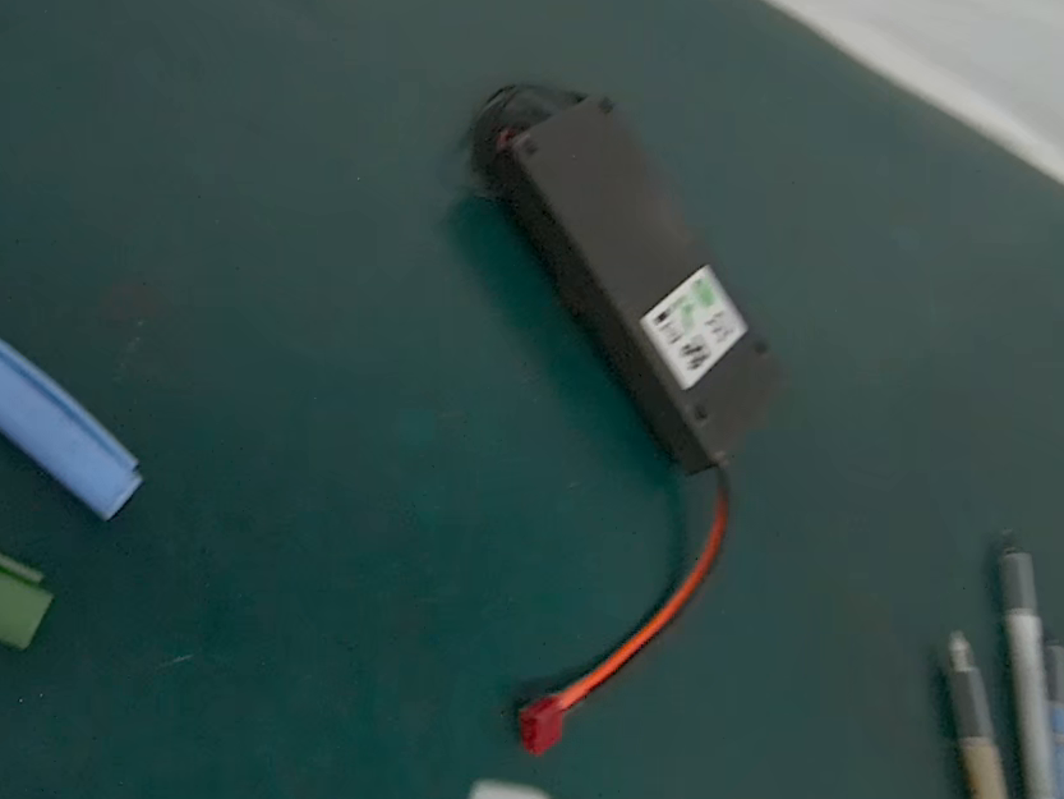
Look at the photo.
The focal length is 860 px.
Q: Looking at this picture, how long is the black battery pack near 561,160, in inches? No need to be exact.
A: I'd say 6 inches.
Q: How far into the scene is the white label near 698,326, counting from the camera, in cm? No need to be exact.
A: 34 centimeters from the camera.
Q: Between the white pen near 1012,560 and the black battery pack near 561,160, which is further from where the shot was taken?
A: The white pen is the farther one.
